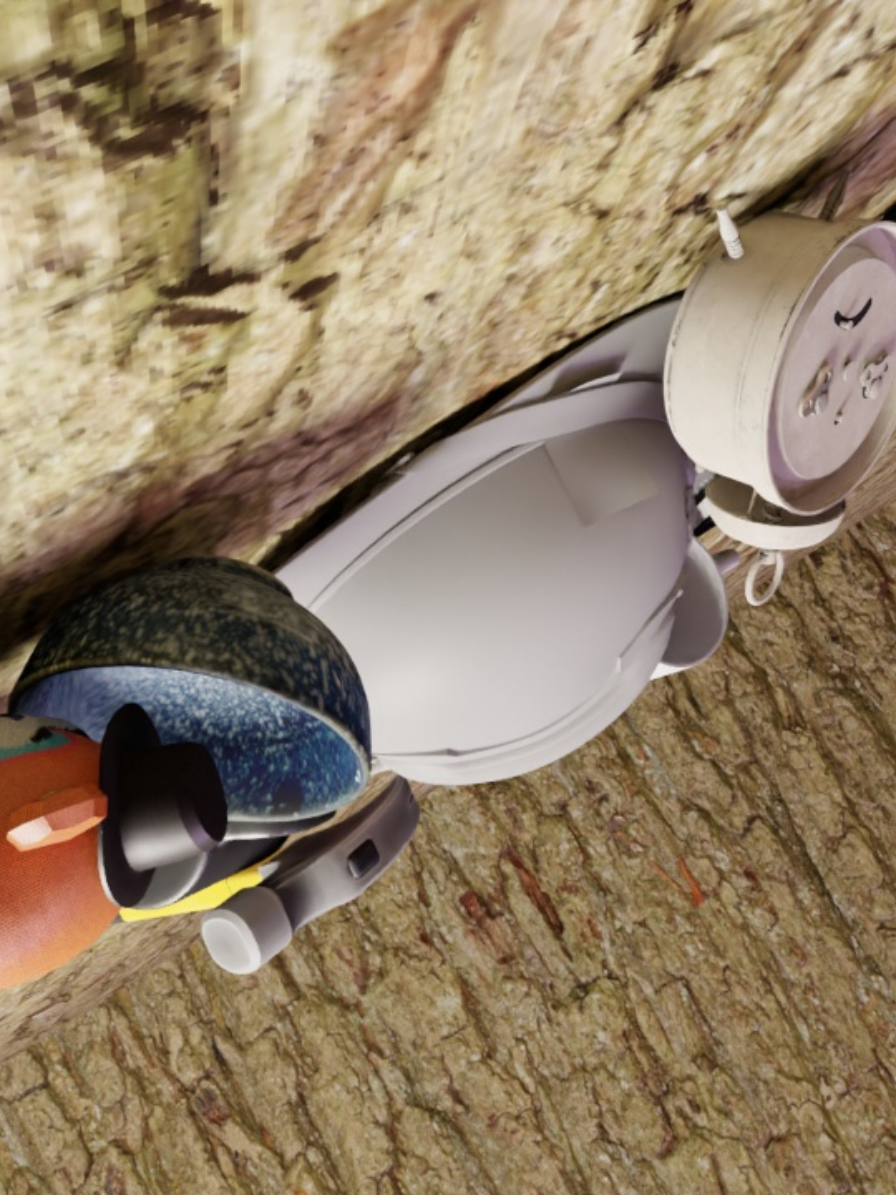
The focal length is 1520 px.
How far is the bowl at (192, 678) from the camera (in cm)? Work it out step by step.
Endpoints: (65, 609), (368, 779)
Actual size ≈ 11.2 cm
Apparent size = √((368 - 65)² + (779 - 609)²) = 347 px
Depth = focal length · actual size / apparent size = 1520 · 11.2 / 347 = 49.1 cm
